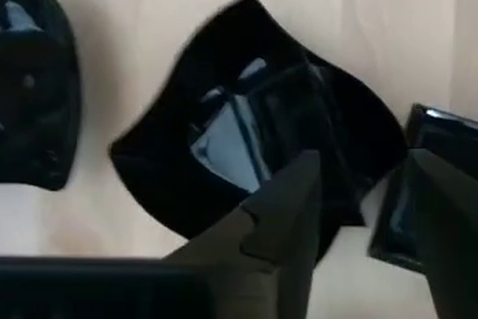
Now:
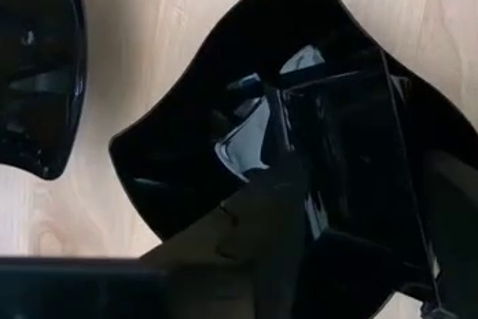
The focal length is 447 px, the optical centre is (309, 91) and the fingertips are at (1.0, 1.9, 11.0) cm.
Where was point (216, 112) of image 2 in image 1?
[191, 124]
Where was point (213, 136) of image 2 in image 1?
[189, 141]
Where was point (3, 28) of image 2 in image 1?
[10, 72]
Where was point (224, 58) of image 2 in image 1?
[191, 76]
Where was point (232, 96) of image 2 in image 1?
[203, 108]
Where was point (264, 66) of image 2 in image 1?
[225, 78]
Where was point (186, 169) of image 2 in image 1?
[170, 169]
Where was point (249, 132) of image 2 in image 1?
[217, 132]
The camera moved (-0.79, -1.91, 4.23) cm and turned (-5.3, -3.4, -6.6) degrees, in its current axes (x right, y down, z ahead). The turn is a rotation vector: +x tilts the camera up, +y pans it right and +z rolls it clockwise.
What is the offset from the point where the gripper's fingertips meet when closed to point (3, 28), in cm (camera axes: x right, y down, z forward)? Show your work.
In image 1: (10, 72)
Lens distortion: small
Corrected for the turn = (10, 72) rotated by (5.3, 3.4, 6.6) degrees = (50, 0)
Parallax in x = 50 - 3 = 47 px
Pixels from centre = 50 - 309 = -259 px
Depth = (focal length × move right - pixels from centre × move ahead) / parallax = (447 × (-0.79) - (-259) × 4.23) / 47 = (-353.13 - (-1095.57)) / 47 = 742.44 / 47 = 15.8 cm
Right of the camera = (x - centre x) × depth / focal length = (3 - 309) × 15.8 / 447 = -10.8 cm
Down from the camera = (y - centre y) × depth / focal length = (28 - 91) × 15.8 / 447 = -2.2 cm
Offset = (right, down, depth) - fingertips = (-10.8, -2.2, 15.8) - (1.0, 1.9, 11.0) = (-11.8, -4.1, 4.8) cm
Between the fingers? no
